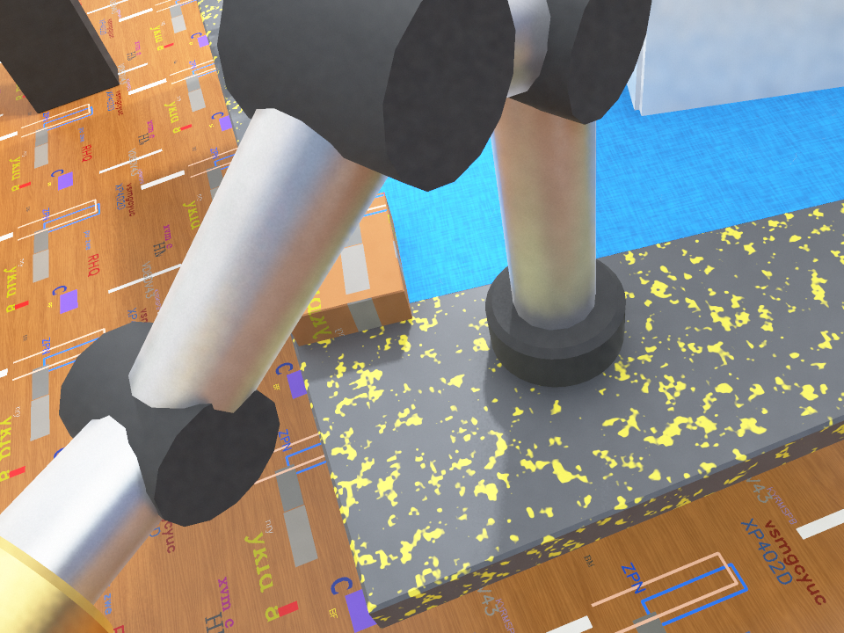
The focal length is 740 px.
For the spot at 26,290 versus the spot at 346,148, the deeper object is the spot at 26,290.
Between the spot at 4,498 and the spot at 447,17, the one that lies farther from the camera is the spot at 4,498.
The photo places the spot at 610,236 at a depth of 46 centimetres.
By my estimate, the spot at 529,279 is 36 centimetres from the camera.
